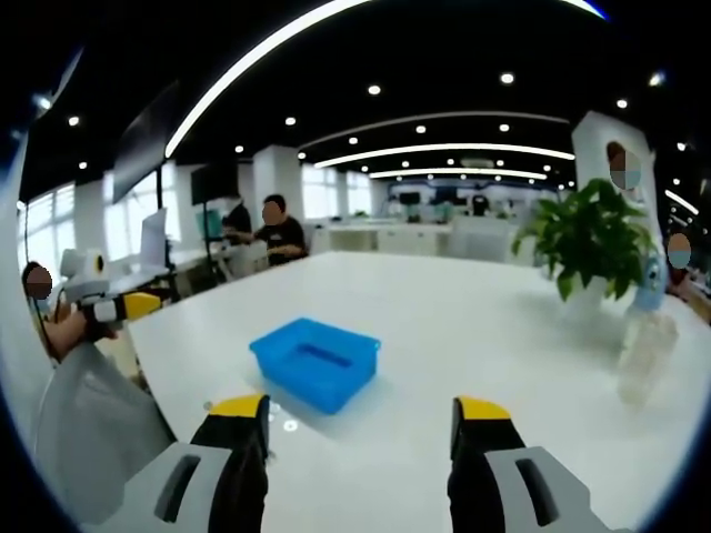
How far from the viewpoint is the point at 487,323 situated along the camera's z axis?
1.486 feet

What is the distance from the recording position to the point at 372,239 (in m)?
3.631

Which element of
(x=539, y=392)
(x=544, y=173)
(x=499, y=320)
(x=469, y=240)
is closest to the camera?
(x=539, y=392)

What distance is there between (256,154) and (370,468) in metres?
4.599

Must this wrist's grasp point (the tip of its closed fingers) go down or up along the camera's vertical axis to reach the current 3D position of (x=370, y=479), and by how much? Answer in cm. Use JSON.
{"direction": "down", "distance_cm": 12.8}

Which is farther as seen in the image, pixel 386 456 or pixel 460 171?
pixel 460 171

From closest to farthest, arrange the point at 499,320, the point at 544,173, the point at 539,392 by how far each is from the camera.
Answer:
1. the point at 539,392
2. the point at 499,320
3. the point at 544,173

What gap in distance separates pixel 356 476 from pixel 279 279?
31.65 inches

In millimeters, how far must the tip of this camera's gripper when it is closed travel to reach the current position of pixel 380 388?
202

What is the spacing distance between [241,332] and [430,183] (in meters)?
5.371

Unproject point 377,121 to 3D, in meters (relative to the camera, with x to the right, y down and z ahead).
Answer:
(0.295, -2.603, 3.100)

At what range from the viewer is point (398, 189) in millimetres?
5159

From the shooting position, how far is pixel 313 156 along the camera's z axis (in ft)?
15.426

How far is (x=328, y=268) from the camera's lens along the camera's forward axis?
1.014m

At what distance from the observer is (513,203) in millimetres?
4224

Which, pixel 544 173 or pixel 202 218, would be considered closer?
pixel 202 218

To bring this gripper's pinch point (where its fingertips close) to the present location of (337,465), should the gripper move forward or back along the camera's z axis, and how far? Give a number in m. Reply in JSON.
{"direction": "forward", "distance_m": 0.063}

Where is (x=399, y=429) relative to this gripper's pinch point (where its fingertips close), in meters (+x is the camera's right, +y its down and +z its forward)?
(0.043, 0.106, 0.108)

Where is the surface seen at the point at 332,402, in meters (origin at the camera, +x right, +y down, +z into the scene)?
(-0.031, 0.139, 0.251)

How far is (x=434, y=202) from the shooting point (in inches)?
194.01

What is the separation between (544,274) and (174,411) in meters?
1.190

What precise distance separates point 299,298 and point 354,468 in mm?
532

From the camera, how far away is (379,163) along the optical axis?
5.095 metres

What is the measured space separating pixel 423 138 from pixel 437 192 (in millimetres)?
1391

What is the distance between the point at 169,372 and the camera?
309 mm

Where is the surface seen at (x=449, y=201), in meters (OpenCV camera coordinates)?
(2.050, -1.874, 4.813)

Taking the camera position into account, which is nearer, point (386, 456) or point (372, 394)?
point (386, 456)
